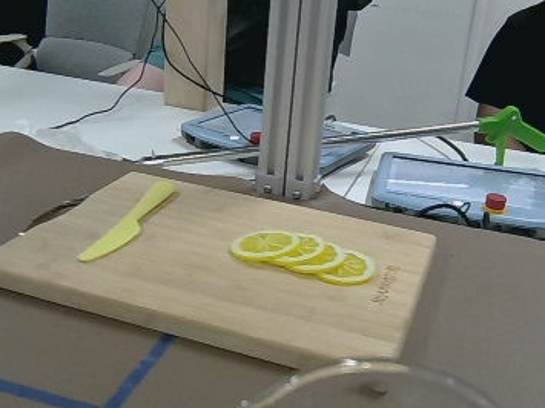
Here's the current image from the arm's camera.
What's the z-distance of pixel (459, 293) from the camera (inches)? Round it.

About 25 inches

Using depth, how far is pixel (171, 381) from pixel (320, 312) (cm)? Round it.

About 13 centimetres

